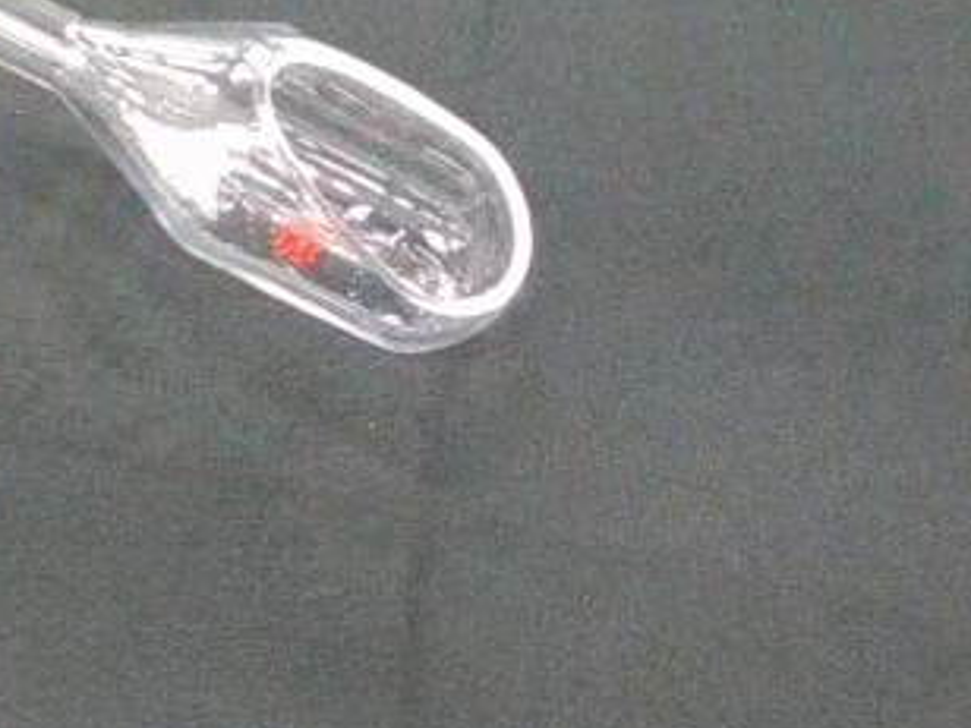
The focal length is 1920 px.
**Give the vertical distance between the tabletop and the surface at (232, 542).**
0.0 cm.

